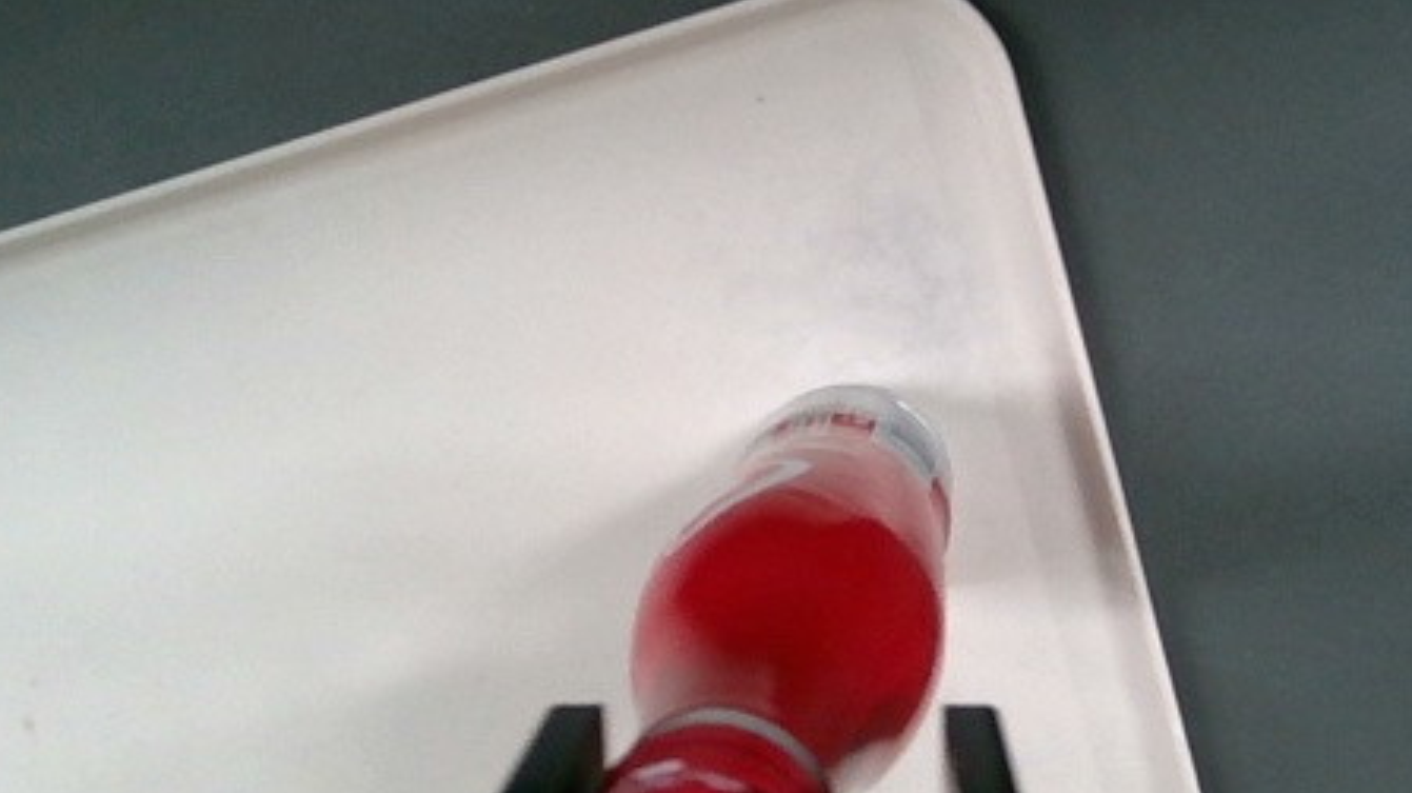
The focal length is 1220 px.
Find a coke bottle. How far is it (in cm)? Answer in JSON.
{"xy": [794, 605], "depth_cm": 17.6}
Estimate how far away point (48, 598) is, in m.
0.328
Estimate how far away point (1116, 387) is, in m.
0.298
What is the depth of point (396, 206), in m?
0.306
